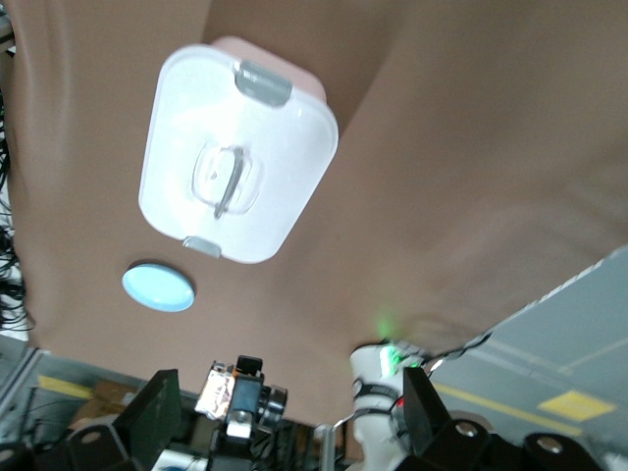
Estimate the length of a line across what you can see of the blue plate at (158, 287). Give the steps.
Physical size ≈ 18.7 cm
Edges: (124, 275), (194, 299)
Size in pixels = sqrt((194 - 124)^2 + (299 - 275)^2) = 74 px
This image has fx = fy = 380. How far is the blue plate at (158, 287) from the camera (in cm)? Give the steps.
Distance = focal length * physical size / size in pixels = 380 * 18.7 / 74 = 96.0 cm
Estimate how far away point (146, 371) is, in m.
1.40
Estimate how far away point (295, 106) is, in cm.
46.6
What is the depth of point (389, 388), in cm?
103.1
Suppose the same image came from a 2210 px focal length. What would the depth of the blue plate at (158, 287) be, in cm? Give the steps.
Distance = focal length * physical size / size in pixels = 2210 * 18.7 / 74 = 558.5 cm
